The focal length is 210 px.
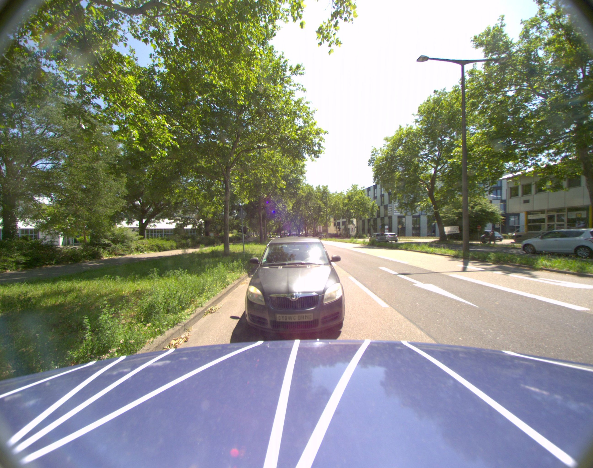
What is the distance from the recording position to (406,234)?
2417 inches

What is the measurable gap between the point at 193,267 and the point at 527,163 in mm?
23568

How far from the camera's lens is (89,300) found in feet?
16.2

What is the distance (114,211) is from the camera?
1362 cm

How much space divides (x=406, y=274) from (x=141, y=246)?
751 inches

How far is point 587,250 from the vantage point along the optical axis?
10290mm

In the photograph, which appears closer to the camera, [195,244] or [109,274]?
[109,274]

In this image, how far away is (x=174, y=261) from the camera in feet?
39.3

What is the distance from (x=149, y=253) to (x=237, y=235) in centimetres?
3820

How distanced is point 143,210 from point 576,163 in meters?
40.9

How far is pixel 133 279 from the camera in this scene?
6.73 metres

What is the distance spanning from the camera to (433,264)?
10321mm

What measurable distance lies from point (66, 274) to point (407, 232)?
221 feet

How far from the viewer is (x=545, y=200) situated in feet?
79.1

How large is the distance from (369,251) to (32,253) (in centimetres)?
2033

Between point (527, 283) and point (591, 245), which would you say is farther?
point (591, 245)

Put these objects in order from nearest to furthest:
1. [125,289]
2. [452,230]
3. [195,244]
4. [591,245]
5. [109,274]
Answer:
[125,289] < [109,274] < [591,245] < [195,244] < [452,230]

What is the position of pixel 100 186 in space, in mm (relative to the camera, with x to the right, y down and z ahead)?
(-11779, -2976, 12449)

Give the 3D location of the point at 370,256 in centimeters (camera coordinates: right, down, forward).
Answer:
(491, 137, 1402)

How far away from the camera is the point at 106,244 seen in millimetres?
14045

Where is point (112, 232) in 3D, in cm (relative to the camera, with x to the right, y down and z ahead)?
(-1316, -26, 1478)

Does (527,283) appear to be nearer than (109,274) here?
Yes

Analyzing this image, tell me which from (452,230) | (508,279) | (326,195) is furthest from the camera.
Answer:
(326,195)
